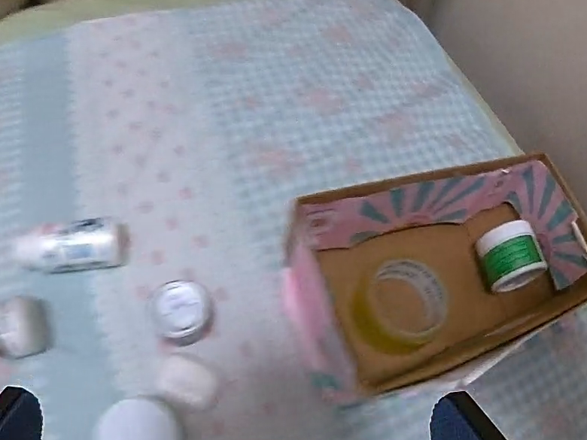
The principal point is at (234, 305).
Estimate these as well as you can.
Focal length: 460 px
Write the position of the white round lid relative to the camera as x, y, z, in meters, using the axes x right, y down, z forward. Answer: (-0.089, 0.154, 0.388)
